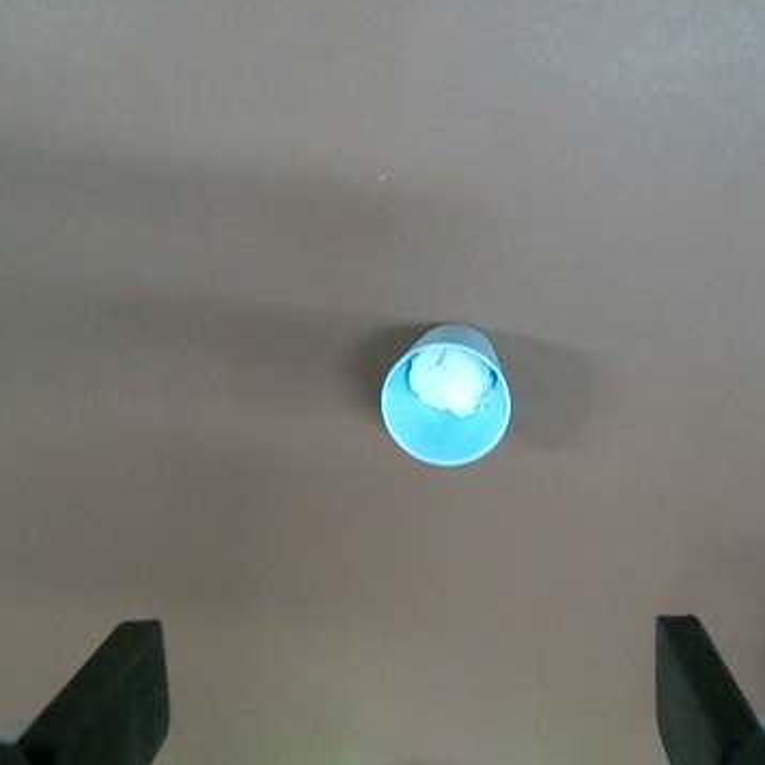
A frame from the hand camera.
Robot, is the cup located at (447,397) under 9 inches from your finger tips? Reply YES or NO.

NO

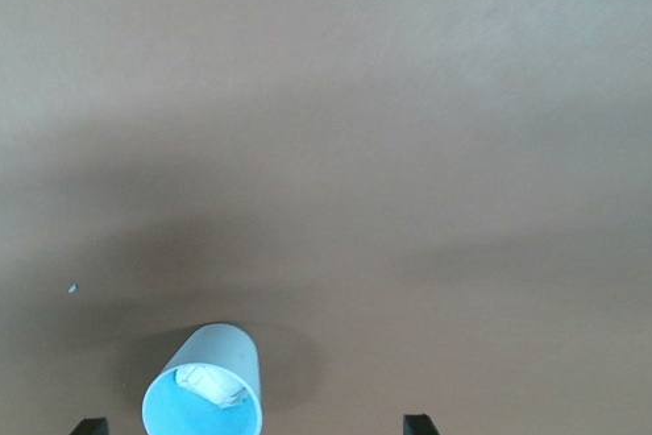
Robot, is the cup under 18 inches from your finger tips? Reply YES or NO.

YES

